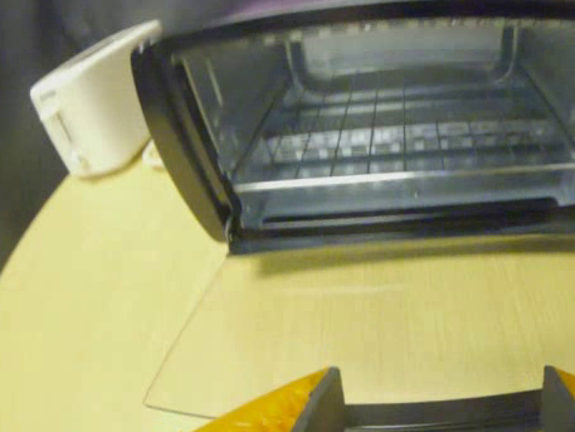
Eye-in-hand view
whats closer to the camera pixel [441, 325] or pixel [403, 271] Pixel [441, 325]
How much farther off is pixel [248, 108] than pixel [277, 28] (cm)? 11.8 cm
Which lies at the greater depth: pixel [308, 83] or pixel [461, 229]? Pixel [308, 83]
What's the range from the camera to pixel [288, 63] (cm)? 41.6 cm
I'm wondering how far pixel [441, 325] is from pixel [461, 229]. In cm, please. 7.9 cm
How far apart, point to point, are pixel [308, 83] and pixel [403, 271] (cm)? 26.1 cm
